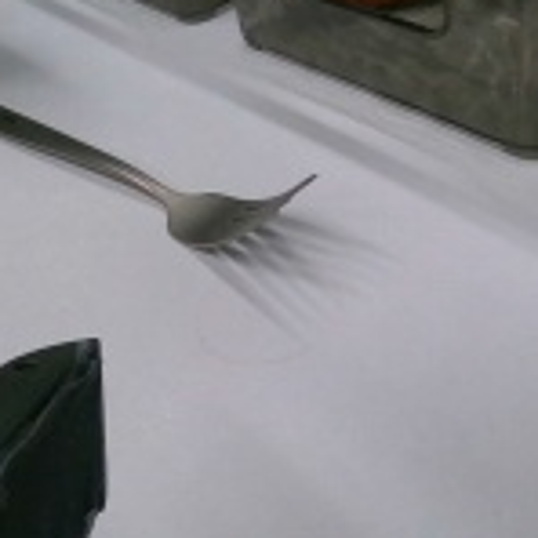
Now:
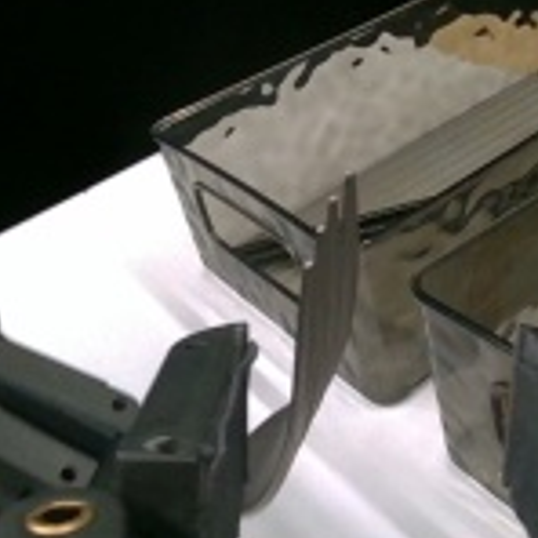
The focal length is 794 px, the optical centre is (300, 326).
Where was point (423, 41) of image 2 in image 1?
out of view
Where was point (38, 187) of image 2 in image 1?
out of view
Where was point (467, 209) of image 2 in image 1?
out of view
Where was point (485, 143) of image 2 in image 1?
out of view
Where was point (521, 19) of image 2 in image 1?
out of view
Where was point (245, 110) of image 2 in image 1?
out of view
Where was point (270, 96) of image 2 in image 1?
out of view
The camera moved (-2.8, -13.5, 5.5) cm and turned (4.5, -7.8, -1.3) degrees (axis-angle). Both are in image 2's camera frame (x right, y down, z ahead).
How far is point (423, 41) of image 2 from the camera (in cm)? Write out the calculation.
Same point in image 1: out of view, so can't triangulate
Depth by eye ≈ 42.4 cm
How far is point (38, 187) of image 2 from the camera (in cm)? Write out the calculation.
Same point in image 1: out of view, so can't triangulate
Depth by eye ≈ 102.5 cm
